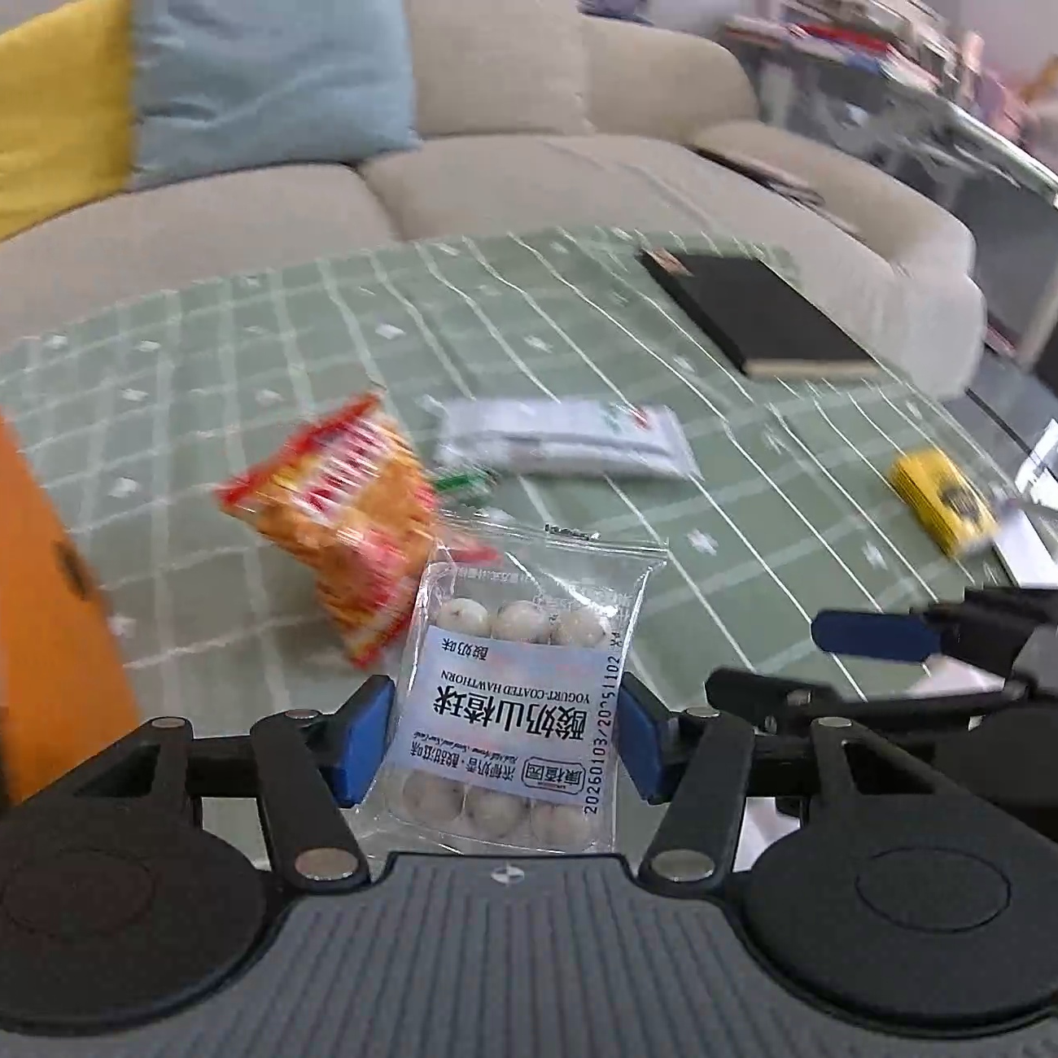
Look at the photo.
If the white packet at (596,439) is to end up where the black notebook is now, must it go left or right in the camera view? right
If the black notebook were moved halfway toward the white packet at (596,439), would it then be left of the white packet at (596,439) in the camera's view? no
